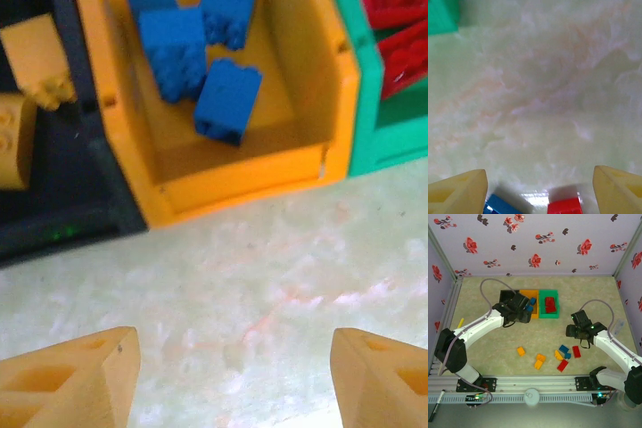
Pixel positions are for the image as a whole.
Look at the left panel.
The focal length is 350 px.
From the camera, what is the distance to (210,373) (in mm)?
223

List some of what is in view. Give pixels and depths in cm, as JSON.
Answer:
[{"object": "orange bin", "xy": [239, 169], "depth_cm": 19.1}, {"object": "black bin", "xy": [80, 210], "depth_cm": 19.1}]

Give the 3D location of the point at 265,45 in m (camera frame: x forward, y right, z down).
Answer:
(0.244, 0.036, -0.119)

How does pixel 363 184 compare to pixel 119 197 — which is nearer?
pixel 119 197

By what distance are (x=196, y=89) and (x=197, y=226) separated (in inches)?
3.48

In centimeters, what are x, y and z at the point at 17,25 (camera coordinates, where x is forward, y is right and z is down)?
(21.4, -11.8, -11.3)

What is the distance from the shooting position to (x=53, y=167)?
23.7 cm

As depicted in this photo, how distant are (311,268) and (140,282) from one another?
11.3 centimetres

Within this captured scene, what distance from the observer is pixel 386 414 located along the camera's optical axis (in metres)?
0.06

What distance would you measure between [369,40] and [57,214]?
18.1cm

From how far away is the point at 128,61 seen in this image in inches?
8.74

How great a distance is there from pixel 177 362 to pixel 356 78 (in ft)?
0.63

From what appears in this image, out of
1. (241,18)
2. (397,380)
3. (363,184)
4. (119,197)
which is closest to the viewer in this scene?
(397,380)

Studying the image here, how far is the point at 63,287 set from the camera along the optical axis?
23.1 centimetres

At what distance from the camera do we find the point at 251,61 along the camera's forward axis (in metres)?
0.24

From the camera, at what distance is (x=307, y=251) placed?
0.23 m

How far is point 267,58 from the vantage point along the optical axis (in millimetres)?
243

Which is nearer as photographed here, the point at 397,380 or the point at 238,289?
the point at 397,380
